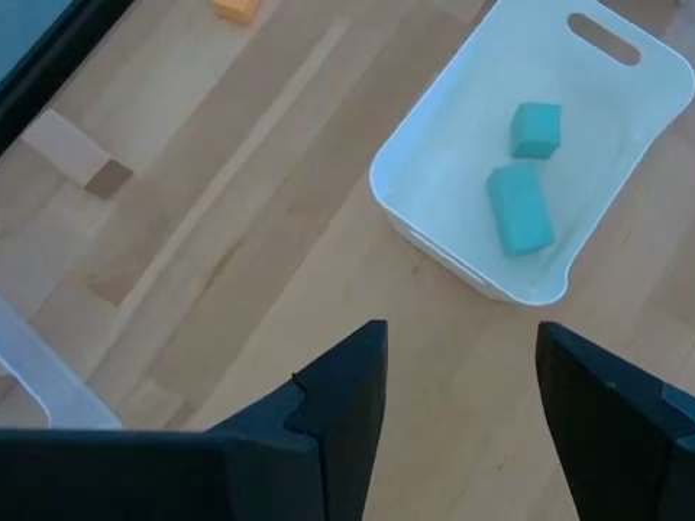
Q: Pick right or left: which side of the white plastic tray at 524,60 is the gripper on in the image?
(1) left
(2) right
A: 1
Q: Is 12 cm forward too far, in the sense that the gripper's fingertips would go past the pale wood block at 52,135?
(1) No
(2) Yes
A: 1
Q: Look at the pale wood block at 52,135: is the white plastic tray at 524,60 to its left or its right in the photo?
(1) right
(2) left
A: 1
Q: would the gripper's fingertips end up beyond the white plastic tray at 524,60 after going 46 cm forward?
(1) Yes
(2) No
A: 1
